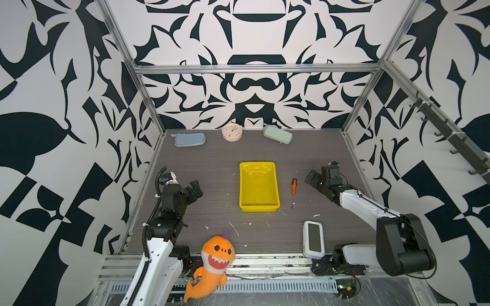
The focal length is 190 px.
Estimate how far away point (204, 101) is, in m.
1.130
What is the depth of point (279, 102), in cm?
113.5
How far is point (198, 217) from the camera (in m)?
0.889
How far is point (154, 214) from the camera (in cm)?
59.1
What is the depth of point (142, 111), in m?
1.076
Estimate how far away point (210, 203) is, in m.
0.936
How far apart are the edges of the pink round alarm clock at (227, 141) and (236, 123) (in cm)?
13.6
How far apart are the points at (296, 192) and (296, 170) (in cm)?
13.1
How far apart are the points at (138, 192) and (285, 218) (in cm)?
76.5
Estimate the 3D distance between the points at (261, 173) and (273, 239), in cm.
33.9
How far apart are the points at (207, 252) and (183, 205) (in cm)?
20.7
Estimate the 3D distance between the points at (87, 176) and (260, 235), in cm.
70.3
